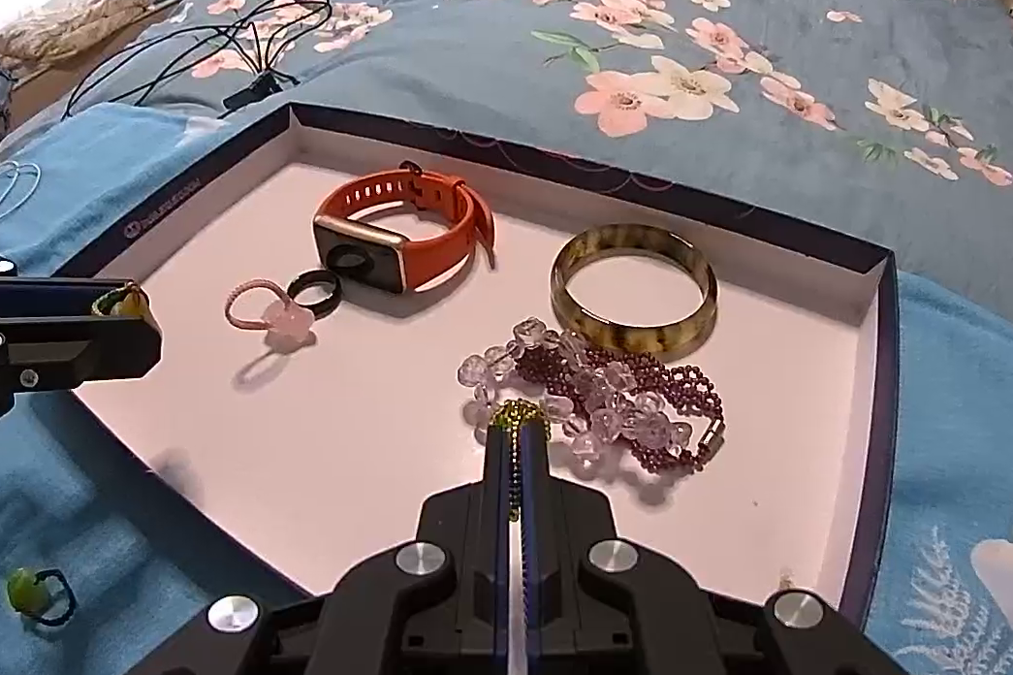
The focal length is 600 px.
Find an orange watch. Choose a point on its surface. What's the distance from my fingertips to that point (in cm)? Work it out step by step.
Where the fingertips would meet: pixel (513, 460), depth ≈ 12.9 cm
Orange watch: pixel (389, 261), depth ≈ 21.4 cm
Ahead = object depth - fingertip depth = 21.4 - 12.9 = 8.5 cm
Right of the fingertips ≈ -4.5 cm
Down from the fingertips ≈ -4.9 cm
Straight-line distance = √(ahead² + right² + down²) = √(8.5² + (-4.5)² + (-4.9)²) = 10.8 cm
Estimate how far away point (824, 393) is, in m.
0.183
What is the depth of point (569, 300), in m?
0.207
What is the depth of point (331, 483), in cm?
16.9
